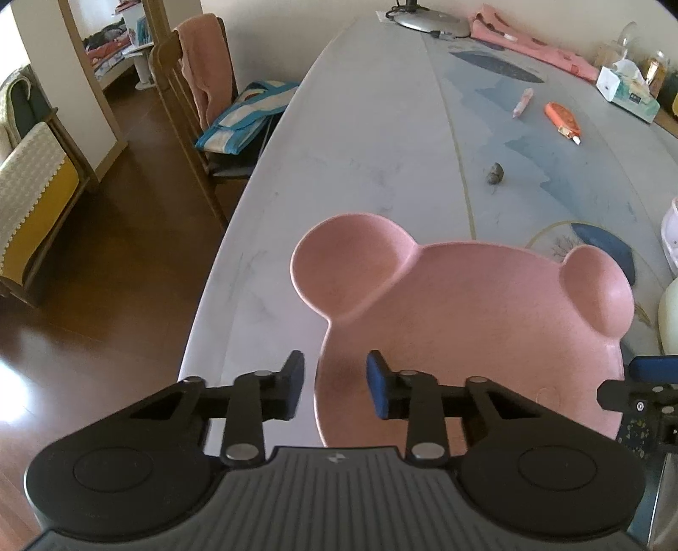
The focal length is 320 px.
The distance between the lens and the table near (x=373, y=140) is 29 centimeters.
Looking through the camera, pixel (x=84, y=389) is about 88 centimeters away.
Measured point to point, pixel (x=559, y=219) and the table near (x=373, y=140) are 20 centimeters apart.
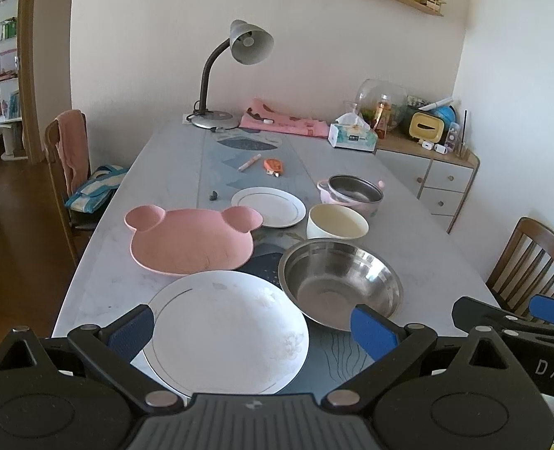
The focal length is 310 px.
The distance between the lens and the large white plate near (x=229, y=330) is 38 centimeters.
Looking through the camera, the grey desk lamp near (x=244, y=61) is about 89 centimeters away.
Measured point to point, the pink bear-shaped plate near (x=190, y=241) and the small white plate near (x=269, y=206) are 21 centimeters apart.
